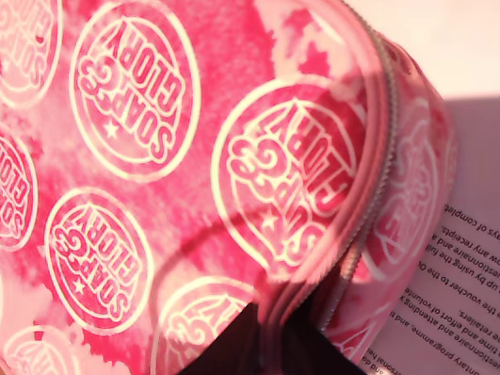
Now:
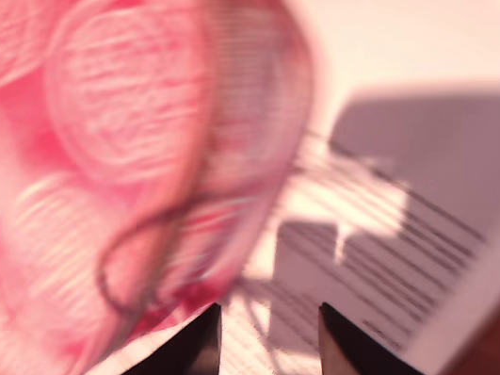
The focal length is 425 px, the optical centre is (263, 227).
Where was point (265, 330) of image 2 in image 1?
out of view
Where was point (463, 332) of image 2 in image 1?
out of view
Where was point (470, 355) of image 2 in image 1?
out of view
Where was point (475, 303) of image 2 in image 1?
out of view
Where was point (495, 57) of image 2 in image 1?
out of view
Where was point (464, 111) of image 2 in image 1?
out of view
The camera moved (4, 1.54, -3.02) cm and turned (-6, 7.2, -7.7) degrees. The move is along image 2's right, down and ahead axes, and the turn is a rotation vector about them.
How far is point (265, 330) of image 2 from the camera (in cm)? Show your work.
Same point in image 1: out of view, so can't triangulate
Depth ≈ 22.3 cm
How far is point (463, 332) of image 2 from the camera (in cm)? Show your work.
Same point in image 1: out of view, so can't triangulate
Depth ≈ 18.3 cm
